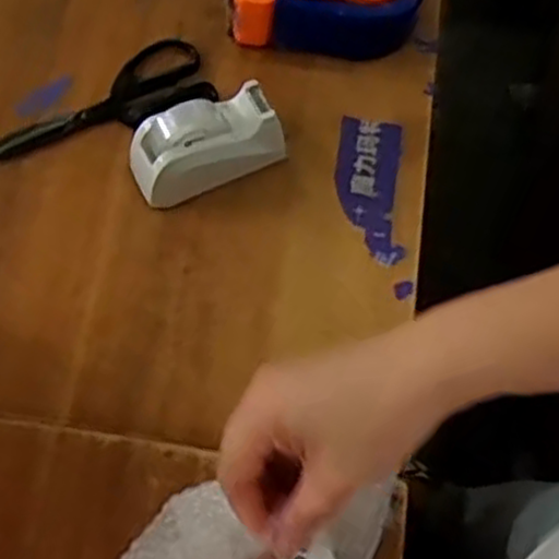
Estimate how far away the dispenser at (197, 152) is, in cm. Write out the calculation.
Edges: (131, 173), (275, 112)
Physical size ≈ 11.9 cm
Size in pixels = sqrt((275 - 131)^2 + (173 - 112)^2) = 156 px
Focal length ≈ 820 px
Depth = focal length * physical size / size in pixels = 820 * 11.9 / 156 = 62.6 cm
